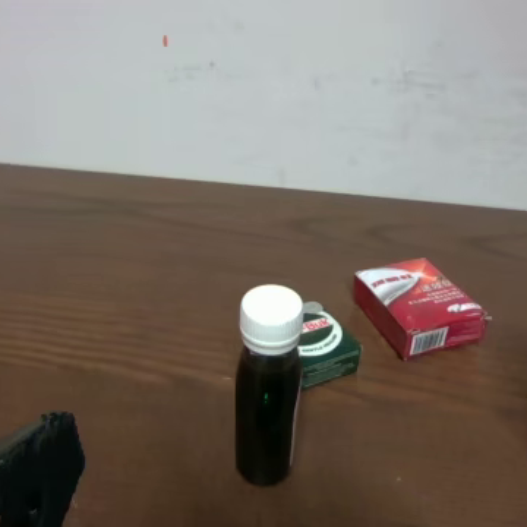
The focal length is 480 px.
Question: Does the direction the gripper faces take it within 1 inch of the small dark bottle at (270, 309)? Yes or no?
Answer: no

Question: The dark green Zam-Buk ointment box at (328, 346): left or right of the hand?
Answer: right

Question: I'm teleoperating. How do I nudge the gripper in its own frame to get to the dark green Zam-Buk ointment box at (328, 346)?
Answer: right: 2.4 cm; down: 12.1 cm; forward: 19.6 cm

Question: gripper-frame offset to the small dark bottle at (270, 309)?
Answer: left: 1.0 cm; down: 4.1 cm; forward: 11.3 cm

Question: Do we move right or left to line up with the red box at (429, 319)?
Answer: right

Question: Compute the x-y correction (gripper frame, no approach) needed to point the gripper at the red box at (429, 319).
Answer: right: 10.0 cm; down: 11.8 cm

